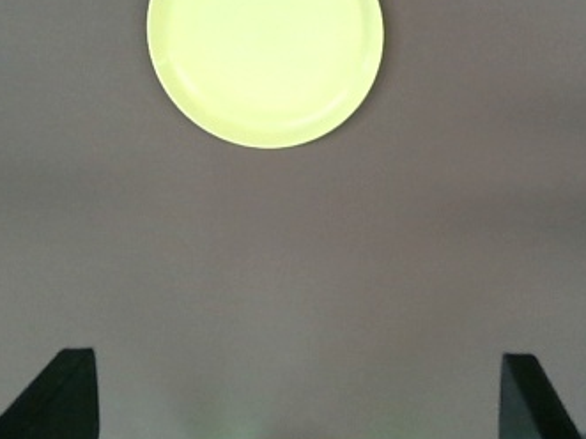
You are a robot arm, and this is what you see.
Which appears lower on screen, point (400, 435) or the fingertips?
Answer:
Point (400, 435).
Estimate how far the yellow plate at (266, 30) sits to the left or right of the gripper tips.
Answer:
Left 5.4 cm.
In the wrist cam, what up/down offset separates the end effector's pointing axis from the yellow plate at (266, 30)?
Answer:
Up 8.7 cm.
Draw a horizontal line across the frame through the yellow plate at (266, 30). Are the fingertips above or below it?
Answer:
Below.
